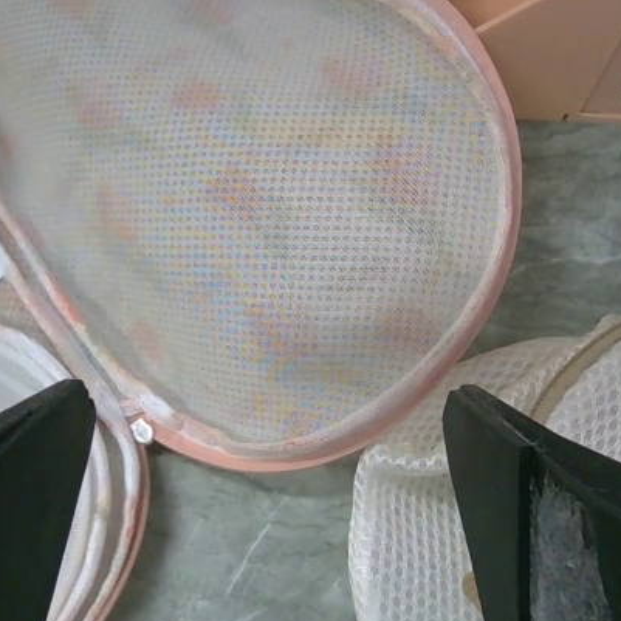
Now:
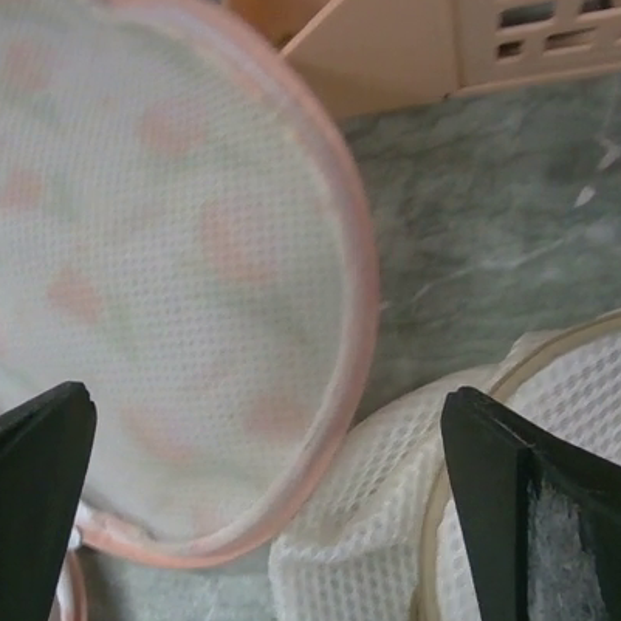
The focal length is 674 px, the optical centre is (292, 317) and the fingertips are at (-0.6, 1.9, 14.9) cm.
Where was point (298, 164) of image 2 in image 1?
[474, 120]
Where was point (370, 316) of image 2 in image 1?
[508, 257]
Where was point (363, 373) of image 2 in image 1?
[491, 304]
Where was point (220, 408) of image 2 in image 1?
[357, 310]
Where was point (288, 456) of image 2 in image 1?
[407, 367]
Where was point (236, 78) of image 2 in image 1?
[434, 39]
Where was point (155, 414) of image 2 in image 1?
[287, 310]
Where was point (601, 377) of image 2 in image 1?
out of view
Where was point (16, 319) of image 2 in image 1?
[161, 207]
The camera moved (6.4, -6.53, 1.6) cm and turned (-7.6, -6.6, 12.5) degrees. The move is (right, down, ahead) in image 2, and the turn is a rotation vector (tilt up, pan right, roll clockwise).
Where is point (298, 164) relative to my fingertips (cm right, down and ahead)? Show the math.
Match in image 1: (474, 120)
Lens distortion: small
Corrected for the turn = (474, 120) rotated by (7.6, 6.6, -12.5) degrees = (510, -38)
Parallax in x = 510 - 298 = 212 px
Pixels from centre = 510 - 292 = 218 px
Depth = (focal length * move right - pixels from centre * move ahead) / parallax = (674 * 6.4 - 218 * 1.6) / 212 = (4313.6 - 348.8) / 212 = 3964.8 / 212 = 18.7 cm
Right of the camera = (x - centre x) * depth / focal length = (298 - 292) * 18.7 / 674 = 0.2 cm
Down from the camera = (y - centre y) * depth / focal length = (164 - 317) * 18.7 / 674 = -4.2 cm
From the fingertips = (right, down, depth) - fingertips = (0.2, -4.2, 18.7) - (-0.6, 1.9, 14.9) = (0.8, -6.1, 3.8) cm
Is that point where the fingertips would close? no
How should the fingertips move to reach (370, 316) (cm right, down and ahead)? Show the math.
Match in image 1: (508, 257)
Lens distortion: small
Corrected for the turn = (508, 257) rotated by (7.6, 6.6, -12.5) degrees = (574, 103)
Parallax in y = 103 - 316 = -213 px
Pixels from centre = 103 - 317 = -214 px
Depth = (focal length * move down - pixels from centre * move ahead) / parallax = (674 * (-6.53) - (-214) * 1.6) / (-213) = (-4401.22 - (-342.4)) / (-213) = -4058.82 / (-213) = 19.1 cm
Right of the camera = (x - centre x) * depth / focal length = (370 - 292) * 19.1 / 674 = 2.2 cm
Down from the camera = (y - centre y) * depth / focal length = (316 - 317) * 19.1 / 674 = 0.0 cm
From the fingertips = (right, down, depth) - fingertips = (2.2, 0.0, 19.1) - (-0.6, 1.9, 14.9) = (2.8, -1.9, 4.2) cm
Is that point where the fingertips would close? no
